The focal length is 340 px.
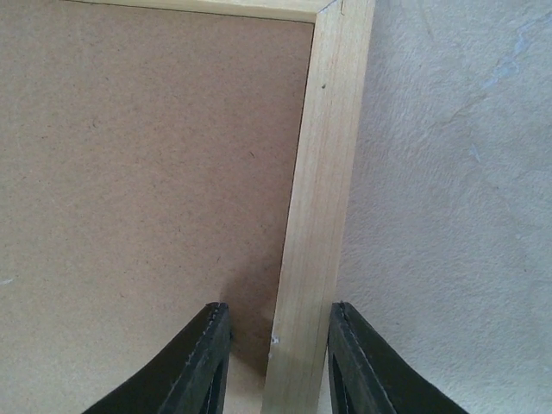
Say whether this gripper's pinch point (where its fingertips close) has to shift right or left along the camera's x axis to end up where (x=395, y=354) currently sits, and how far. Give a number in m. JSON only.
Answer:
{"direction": "right", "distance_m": 0.022}

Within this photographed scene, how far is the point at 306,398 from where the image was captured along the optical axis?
0.325 ft

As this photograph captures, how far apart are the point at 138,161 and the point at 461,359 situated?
0.390 ft

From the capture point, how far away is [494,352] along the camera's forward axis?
4.04 inches

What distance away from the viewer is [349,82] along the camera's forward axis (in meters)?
0.100

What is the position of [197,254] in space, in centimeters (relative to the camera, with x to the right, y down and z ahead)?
(-2.5, 1.6, 10.8)

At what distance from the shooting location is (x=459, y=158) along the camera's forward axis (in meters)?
0.103

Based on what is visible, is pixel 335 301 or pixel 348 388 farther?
pixel 335 301

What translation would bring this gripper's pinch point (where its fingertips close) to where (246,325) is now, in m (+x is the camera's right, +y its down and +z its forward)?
(-0.010, 0.005, 0.011)

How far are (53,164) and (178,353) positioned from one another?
0.271 ft

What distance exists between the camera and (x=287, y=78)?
0.345ft

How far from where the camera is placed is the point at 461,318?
0.339ft

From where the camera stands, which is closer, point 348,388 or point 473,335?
point 348,388

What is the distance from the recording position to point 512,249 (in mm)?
102

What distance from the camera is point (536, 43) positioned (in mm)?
101

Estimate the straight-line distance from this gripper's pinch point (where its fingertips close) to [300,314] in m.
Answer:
0.008

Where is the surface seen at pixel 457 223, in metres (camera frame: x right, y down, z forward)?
(0.056, 0.006, 0.103)

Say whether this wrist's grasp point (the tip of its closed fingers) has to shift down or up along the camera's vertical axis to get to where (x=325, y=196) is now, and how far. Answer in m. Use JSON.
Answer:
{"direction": "up", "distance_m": 0.036}

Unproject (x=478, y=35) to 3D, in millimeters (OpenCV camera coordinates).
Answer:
(61, -52, 102)

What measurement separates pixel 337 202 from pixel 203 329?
0.051 metres

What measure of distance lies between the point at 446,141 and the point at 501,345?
0.212ft

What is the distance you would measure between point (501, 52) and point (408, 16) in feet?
0.099

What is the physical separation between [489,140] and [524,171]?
0.047ft

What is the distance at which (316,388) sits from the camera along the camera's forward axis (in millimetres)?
99
